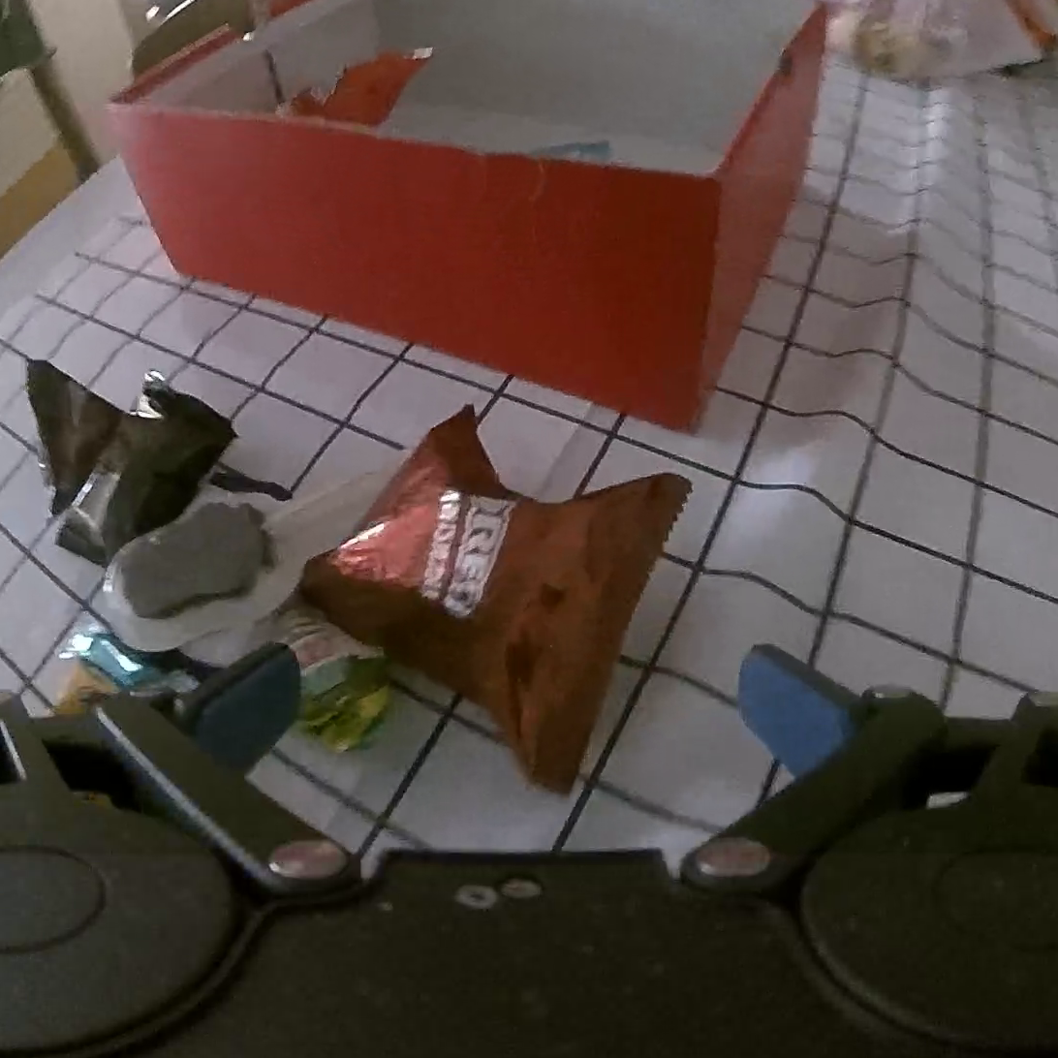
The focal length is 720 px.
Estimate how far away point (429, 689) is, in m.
0.205
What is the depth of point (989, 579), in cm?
20.8
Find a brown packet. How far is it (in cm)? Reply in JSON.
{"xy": [503, 595], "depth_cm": 16.4}
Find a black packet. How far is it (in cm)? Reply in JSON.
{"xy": [121, 473], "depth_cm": 22.5}
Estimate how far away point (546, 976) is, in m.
0.044
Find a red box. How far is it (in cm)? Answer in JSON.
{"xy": [595, 276], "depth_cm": 20.6}
